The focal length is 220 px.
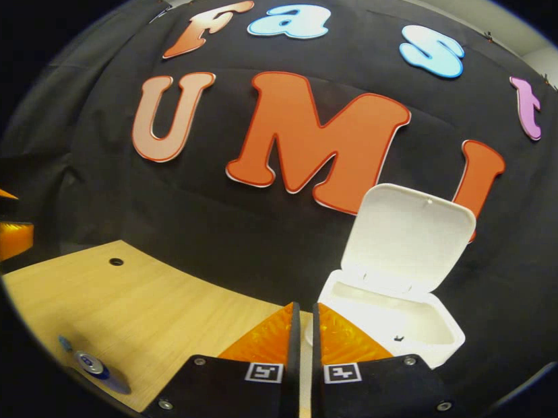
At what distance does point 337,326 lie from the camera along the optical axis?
105 mm

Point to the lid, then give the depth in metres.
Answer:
(408,237), 0.298 metres

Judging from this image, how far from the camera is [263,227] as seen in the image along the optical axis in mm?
515

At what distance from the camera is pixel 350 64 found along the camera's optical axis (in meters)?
0.37

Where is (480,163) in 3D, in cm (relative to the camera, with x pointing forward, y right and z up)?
(34.9, 49.2, 13.4)

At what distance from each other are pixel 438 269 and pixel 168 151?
0.68m

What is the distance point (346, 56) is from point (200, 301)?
79.4cm

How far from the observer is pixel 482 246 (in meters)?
0.40

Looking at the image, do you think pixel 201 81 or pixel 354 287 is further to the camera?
pixel 201 81

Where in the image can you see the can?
[91, 365]

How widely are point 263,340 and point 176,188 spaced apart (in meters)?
0.54

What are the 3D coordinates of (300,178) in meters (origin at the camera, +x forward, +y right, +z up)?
(0.453, 0.044, 0.073)

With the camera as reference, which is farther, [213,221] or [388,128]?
[213,221]

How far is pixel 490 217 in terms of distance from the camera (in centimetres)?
37.5

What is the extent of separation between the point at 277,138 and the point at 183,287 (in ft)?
1.72

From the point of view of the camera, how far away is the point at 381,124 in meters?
0.39

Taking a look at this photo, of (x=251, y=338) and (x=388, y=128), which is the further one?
(x=388, y=128)

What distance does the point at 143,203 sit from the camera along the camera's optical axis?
1.935 feet

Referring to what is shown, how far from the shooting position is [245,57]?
1.329 feet
